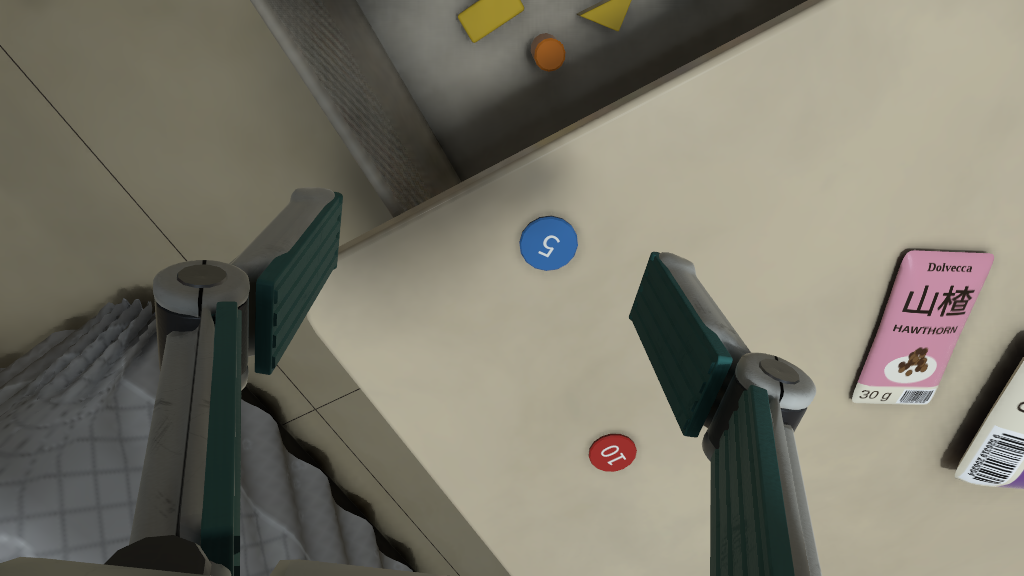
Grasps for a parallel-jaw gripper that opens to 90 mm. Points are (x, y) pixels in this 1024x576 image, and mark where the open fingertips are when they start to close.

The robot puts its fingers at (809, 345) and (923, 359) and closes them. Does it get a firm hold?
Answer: No

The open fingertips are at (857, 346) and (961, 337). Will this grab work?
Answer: Yes

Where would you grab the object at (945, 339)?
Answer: [[858, 332], [969, 333]]

